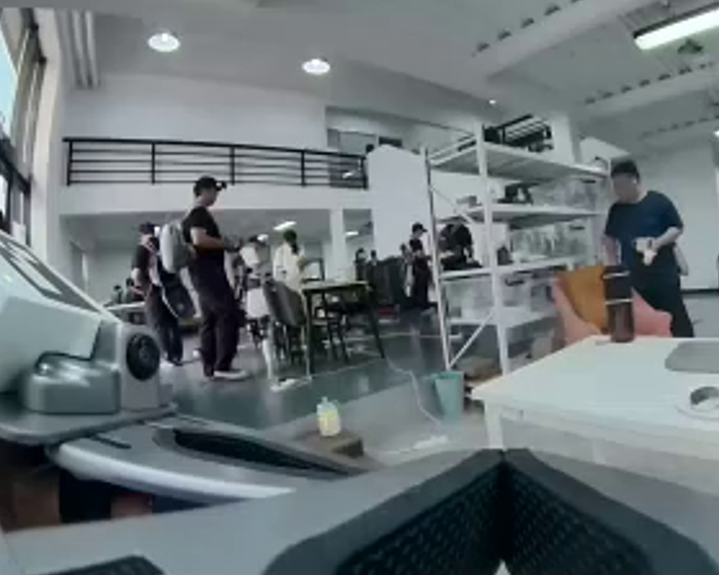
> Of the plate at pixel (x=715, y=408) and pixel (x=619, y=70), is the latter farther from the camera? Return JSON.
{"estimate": true}
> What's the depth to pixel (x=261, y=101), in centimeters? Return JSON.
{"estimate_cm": 804.6}
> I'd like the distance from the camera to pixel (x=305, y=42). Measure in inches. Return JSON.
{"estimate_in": 110.8}
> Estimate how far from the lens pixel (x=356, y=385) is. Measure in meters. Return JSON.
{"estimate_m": 3.148}
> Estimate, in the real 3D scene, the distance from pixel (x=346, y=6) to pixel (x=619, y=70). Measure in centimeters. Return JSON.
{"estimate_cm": 281.6}
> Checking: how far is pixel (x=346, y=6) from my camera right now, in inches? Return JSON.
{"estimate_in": 97.5}
